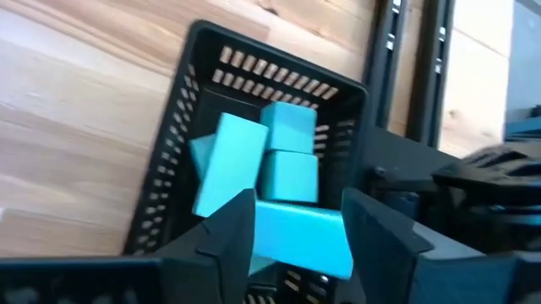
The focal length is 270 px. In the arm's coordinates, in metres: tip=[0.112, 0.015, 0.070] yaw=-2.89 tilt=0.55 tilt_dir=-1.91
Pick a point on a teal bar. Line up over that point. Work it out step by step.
Teal bar: pixel (301, 236)
Going straight down, the gripper lands at: (267, 193)
Error right in the image ~ 0.011 m
Error up in the image ~ -0.020 m
Image right, in the arm's axes = (cos(yaw), sin(yaw)) = (cos(-2.89), sin(-2.89)) = (-0.969, -0.249)
Image up, in the arm's axes = (-sin(yaw), cos(yaw)) = (0.249, -0.969)
Move = error right * image right + error up * image up = 0.011 * (-0.969, -0.249) + (-0.020) * (0.249, -0.969) = (-0.016, 0.017) m
New position = tip + move = (0.112, 0.015) + (-0.016, 0.017) = (0.096, 0.032) m
Length of the move = sqrt((-0.016)**2 + 0.017**2) = 0.023 m
Lined up before the move (within 0.02 m)? 0.023 >= 0.02, so no
